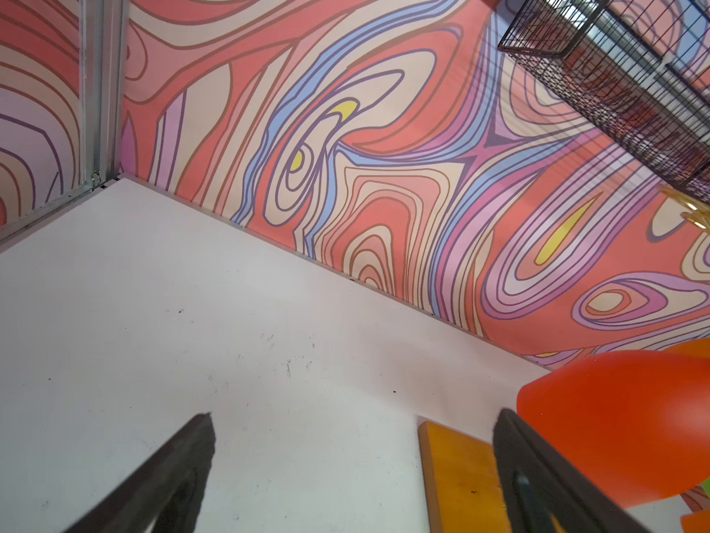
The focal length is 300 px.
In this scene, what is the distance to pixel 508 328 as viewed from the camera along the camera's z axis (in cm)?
67.6

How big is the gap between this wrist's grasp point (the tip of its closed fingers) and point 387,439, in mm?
301

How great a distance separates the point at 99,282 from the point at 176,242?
0.107 meters

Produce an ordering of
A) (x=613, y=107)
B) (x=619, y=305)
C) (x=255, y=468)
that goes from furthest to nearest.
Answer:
(x=619, y=305), (x=613, y=107), (x=255, y=468)

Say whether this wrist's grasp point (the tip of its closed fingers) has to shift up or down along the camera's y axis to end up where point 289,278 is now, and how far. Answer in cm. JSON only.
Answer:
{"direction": "up", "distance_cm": 3.2}

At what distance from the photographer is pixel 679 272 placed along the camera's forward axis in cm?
60.4

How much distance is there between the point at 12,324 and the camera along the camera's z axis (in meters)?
0.248

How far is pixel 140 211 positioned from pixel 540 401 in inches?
19.80

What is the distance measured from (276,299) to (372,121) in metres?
0.284

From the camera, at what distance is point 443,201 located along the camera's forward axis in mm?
516

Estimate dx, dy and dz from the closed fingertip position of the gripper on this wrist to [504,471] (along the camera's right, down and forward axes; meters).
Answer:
(0.043, 0.003, -0.013)

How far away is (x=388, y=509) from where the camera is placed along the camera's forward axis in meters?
0.302

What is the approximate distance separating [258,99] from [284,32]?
8.6 centimetres

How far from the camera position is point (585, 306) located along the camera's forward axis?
2.129 feet

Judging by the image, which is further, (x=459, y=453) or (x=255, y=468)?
(x=459, y=453)

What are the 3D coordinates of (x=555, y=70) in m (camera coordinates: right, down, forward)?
(0.276, -0.252, 0.414)

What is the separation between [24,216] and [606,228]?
882 millimetres

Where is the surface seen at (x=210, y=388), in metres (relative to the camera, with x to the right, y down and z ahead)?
(-0.145, 0.114, 0.294)

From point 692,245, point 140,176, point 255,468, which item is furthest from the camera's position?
point 692,245

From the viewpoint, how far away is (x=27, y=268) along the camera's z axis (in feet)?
0.931

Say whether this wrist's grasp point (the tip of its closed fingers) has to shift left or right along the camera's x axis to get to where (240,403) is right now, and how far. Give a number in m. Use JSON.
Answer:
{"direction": "left", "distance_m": 0.113}

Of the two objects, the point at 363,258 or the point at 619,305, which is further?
the point at 619,305

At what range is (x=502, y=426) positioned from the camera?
0.287ft

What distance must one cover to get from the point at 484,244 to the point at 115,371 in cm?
56.4

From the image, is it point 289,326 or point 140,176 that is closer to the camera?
point 289,326

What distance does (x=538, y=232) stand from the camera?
554 mm

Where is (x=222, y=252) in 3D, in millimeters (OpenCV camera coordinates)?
(-197, -20, 434)
